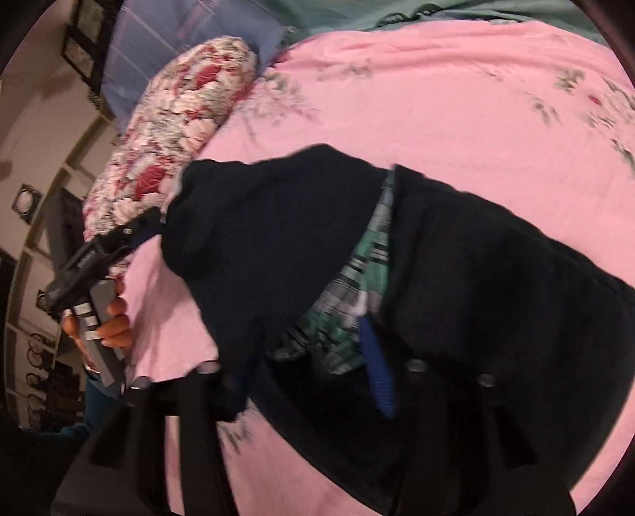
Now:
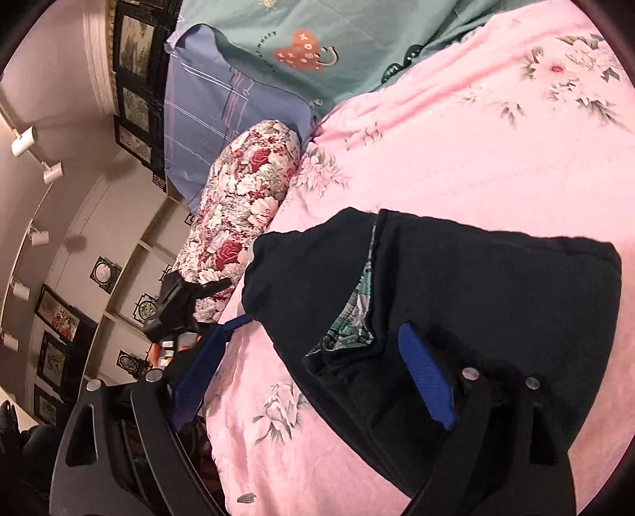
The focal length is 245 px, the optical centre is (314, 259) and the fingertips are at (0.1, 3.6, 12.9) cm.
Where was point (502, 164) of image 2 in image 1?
[534, 157]
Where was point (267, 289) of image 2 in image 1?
[193, 233]
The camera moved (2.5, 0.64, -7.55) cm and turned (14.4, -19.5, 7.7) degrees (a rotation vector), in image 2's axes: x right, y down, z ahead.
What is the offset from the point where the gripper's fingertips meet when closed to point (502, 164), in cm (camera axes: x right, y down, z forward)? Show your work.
In image 1: (534, 157)
Lens distortion: too large to triangulate
Estimated depth ~ 14.5 cm
Right of the camera ~ 15.4 cm
Down from the camera ~ -7.8 cm
From the fingertips = (right, down, depth) - fingertips = (15.4, -7.8, 14.5) - (0.1, 3.6, 12.9) = (15.3, -11.4, 1.6) cm
Between the fingers? no
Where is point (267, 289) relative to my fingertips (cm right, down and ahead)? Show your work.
In image 1: (193, 233)
Lens distortion: too large to triangulate
Estimated depth ~ 33.1 cm
Right of the camera ~ -6.5 cm
Down from the camera ~ 4.2 cm
From the fingertips = (right, down, depth) - fingertips = (-6.5, 4.2, 33.1) - (0.1, 3.6, 12.9) = (-6.6, 0.6, 20.2) cm
Between the fingers? no
